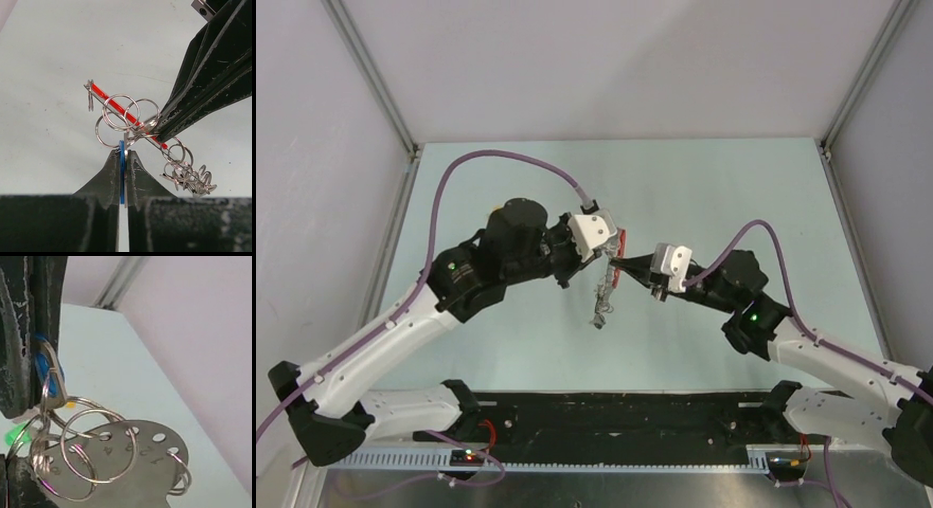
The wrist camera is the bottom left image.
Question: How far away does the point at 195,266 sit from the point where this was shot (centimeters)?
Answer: 83.9

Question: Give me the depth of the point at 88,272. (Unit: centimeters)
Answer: 91.7

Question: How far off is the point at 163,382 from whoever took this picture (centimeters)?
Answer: 83.5

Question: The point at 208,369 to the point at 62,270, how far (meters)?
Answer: 0.688

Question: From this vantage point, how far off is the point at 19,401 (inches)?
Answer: 5.8

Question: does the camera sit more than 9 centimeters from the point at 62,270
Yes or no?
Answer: yes

